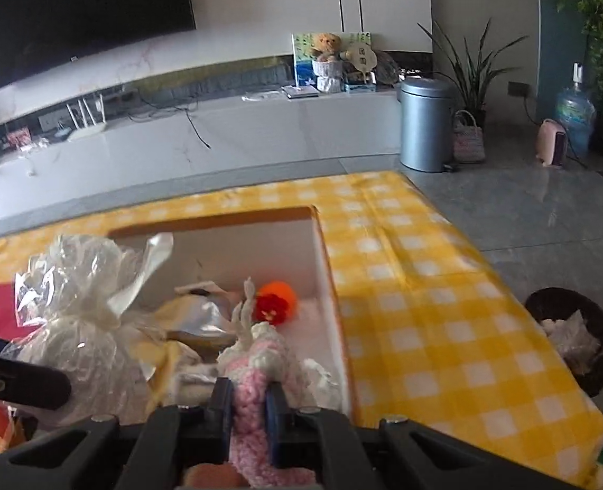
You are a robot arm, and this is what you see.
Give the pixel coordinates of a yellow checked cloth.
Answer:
(426,332)
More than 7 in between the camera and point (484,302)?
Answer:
yes
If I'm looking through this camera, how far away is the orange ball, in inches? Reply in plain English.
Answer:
It's 14.8 in away.
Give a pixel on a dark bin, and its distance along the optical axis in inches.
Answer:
(573,336), 23.6 in
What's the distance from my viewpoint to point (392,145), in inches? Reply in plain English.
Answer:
About 72.4 in from the camera.
